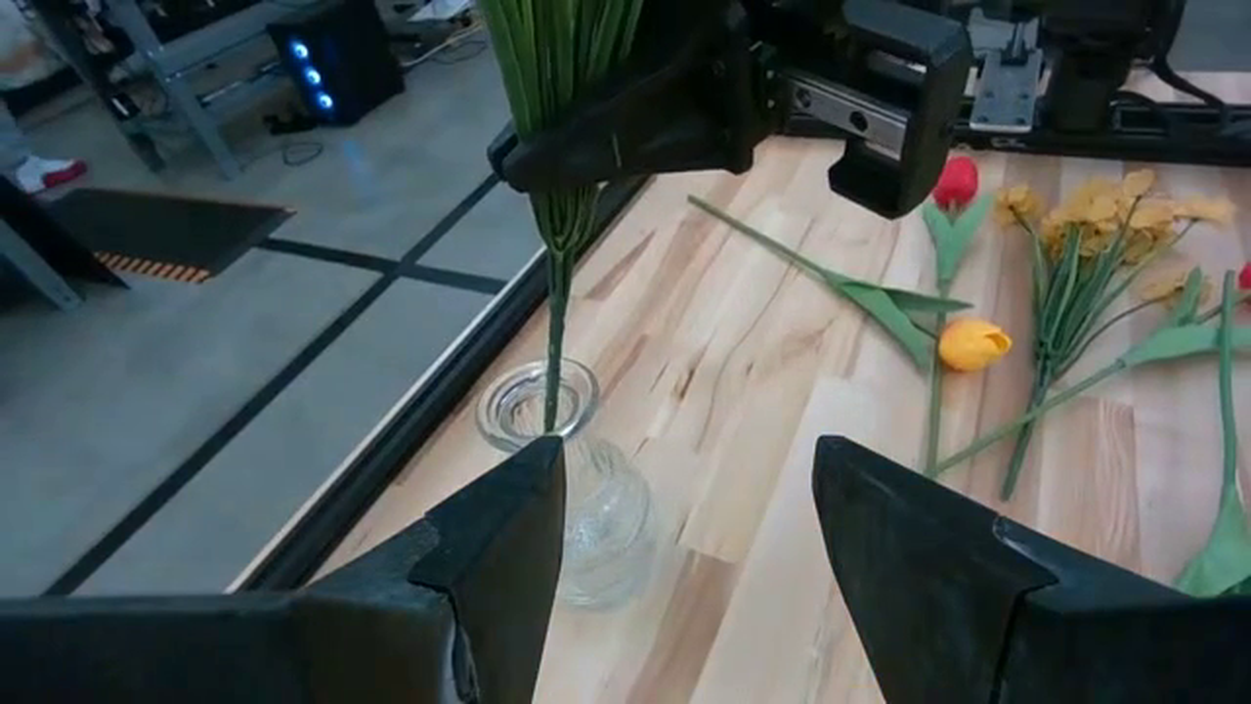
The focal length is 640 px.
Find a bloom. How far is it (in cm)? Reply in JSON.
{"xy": [974, 343], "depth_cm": 38.6}
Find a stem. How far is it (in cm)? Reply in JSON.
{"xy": [1119, 364], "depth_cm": 38.3}
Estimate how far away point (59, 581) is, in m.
1.468
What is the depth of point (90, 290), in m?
2.398
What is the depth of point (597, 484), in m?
0.291
